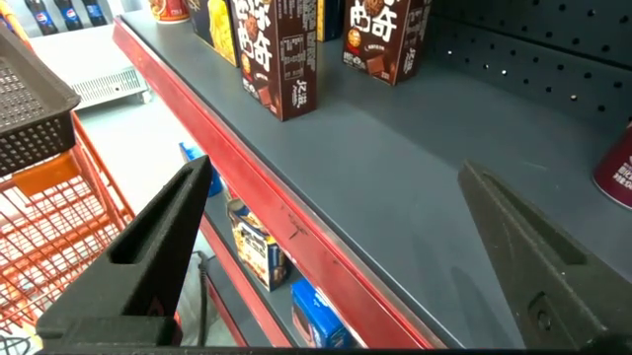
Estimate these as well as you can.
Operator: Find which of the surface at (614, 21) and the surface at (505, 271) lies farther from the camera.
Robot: the surface at (614, 21)
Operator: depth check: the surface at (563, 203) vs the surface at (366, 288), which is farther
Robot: the surface at (563, 203)
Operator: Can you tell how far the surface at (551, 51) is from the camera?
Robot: 34.1 cm
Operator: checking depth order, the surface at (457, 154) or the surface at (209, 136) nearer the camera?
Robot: the surface at (457, 154)
